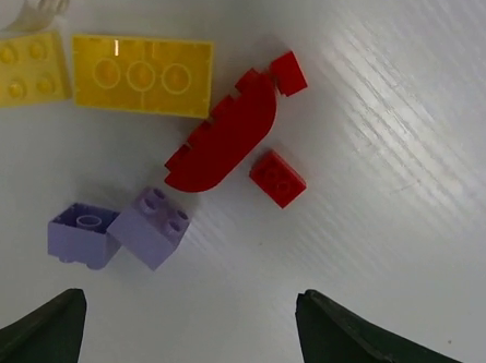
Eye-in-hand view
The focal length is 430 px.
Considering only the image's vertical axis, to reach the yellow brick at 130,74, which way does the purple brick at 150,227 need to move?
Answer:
Up
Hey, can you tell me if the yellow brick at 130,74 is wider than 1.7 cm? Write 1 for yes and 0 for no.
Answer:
1
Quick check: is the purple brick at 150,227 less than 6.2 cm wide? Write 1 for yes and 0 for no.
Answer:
1
